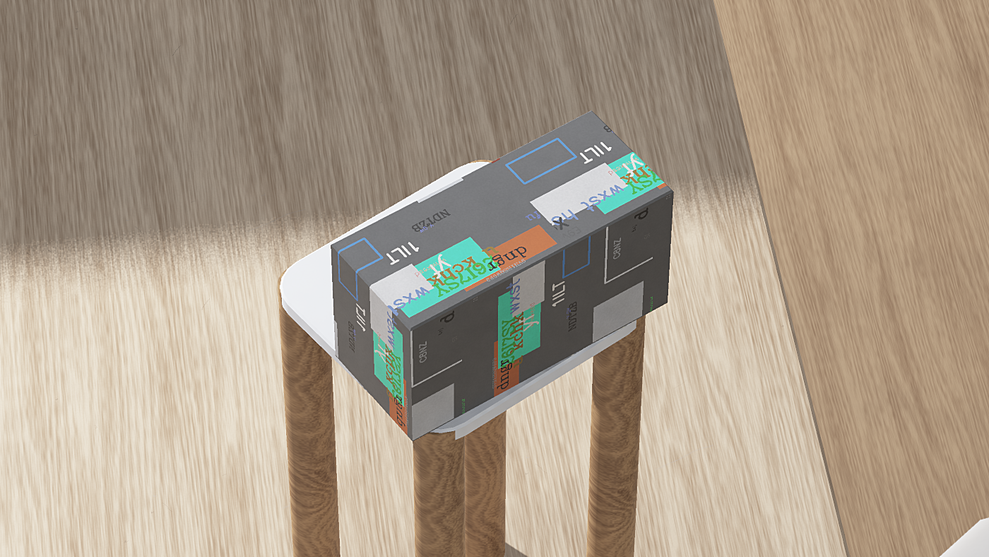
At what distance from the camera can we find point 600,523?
1.681 m

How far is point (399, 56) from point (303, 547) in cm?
40.4

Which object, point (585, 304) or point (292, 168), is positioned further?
point (292, 168)

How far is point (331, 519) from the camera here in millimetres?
1698

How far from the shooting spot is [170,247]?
1949mm

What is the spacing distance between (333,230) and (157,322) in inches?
4.12

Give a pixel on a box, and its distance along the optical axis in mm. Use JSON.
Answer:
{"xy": [501, 273], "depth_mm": 1505}

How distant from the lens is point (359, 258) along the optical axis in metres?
1.510

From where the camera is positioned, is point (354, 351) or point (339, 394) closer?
point (354, 351)

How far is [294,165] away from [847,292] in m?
1.173

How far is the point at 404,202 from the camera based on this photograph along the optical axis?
162.2cm

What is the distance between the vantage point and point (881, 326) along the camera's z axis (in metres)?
3.069

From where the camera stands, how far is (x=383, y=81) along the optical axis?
79.76 inches

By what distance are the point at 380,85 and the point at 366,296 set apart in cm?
52.7

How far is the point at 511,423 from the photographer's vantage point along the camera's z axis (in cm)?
187.4

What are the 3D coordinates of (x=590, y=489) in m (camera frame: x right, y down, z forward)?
(0.041, 0.090, 1.672)

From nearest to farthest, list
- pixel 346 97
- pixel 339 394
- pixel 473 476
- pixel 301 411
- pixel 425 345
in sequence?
pixel 425 345 < pixel 301 411 < pixel 473 476 < pixel 339 394 < pixel 346 97

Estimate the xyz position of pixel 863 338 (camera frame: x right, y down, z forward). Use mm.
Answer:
(289, 47, 3061)
